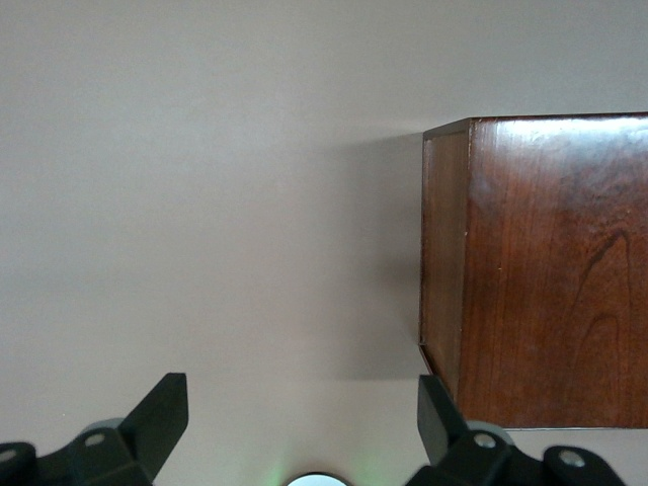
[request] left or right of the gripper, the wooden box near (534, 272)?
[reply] Right
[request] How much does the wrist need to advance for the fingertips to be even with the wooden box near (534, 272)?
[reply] Roughly 9.6 in
